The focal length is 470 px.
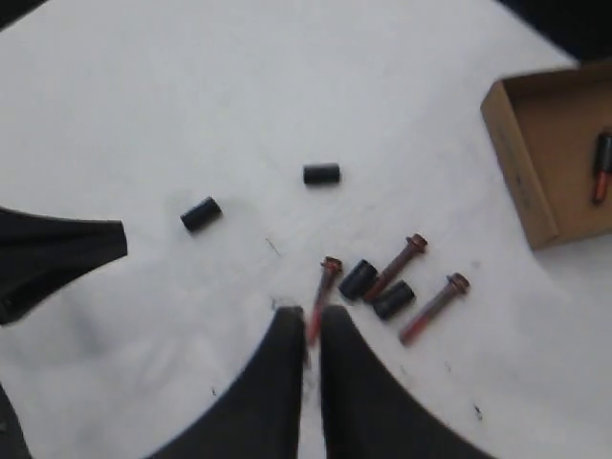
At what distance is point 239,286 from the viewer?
16.30 inches

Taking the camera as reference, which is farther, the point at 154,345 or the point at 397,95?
the point at 397,95

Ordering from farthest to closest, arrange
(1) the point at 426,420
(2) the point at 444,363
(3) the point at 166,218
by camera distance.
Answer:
(3) the point at 166,218, (2) the point at 444,363, (1) the point at 426,420

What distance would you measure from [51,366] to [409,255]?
12.74 inches

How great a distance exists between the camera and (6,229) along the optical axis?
0.239 metres

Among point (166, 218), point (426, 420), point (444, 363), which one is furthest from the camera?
point (166, 218)

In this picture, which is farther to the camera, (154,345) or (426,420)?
(154,345)

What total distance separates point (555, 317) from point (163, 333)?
328 mm

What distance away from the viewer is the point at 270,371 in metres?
0.083

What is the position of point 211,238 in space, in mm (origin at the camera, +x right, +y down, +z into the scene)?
(-92, 28, 430)

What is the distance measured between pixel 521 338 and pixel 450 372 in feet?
0.209

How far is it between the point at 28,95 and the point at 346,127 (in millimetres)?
338

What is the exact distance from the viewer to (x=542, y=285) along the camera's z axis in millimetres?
393

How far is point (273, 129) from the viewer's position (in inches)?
18.08

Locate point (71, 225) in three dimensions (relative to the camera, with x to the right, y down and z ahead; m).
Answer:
(-0.131, 0.009, 0.257)

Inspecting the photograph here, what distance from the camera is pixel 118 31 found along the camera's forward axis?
20.17 inches

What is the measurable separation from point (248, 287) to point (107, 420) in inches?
6.12

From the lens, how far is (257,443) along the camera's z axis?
63 mm

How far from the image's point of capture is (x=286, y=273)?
0.414 metres

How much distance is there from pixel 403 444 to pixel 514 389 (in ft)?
1.174

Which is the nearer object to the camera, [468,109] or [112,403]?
[112,403]

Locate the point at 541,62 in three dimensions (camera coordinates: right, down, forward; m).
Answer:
(0.223, -0.141, 0.456)

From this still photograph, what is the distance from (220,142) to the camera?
0.460 meters
